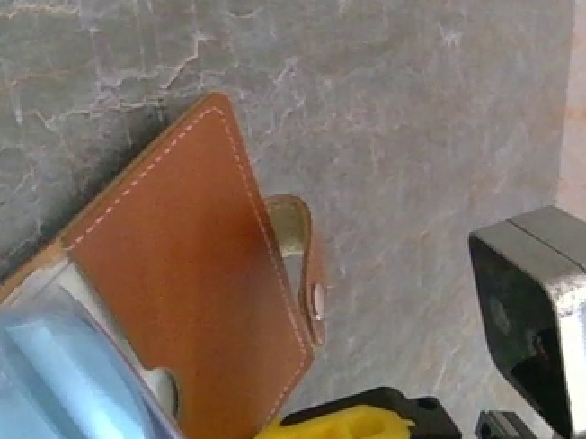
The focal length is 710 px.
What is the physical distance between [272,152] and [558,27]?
46.1cm

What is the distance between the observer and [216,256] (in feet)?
0.600

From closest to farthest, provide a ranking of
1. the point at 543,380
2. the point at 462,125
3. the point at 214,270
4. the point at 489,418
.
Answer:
the point at 543,380, the point at 214,270, the point at 489,418, the point at 462,125

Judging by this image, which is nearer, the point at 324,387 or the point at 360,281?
the point at 324,387

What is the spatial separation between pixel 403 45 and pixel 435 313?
5.72 inches

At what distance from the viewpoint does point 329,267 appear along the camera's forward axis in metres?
0.261

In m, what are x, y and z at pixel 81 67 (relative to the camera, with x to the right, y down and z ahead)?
(-0.045, -0.032, 0.148)

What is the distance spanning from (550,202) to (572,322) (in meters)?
0.531

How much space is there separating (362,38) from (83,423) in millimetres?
187

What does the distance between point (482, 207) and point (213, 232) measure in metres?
0.293

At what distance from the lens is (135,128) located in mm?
164

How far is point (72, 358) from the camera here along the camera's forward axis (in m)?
0.124

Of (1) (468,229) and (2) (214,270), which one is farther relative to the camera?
(1) (468,229)

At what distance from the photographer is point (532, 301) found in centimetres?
15.2

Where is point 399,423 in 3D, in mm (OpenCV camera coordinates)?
(30, 58, 200)

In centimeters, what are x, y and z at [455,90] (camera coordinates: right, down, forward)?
(8.4, -6.7, 37.2)

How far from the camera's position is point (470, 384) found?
1.485 ft

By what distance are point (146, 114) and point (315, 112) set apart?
0.280ft

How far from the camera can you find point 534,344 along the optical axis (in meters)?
0.158

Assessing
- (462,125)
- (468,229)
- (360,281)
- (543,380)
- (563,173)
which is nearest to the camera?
(543,380)

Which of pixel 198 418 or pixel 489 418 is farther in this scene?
pixel 489 418

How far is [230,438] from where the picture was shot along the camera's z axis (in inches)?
7.78

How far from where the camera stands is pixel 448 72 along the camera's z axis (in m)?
0.361
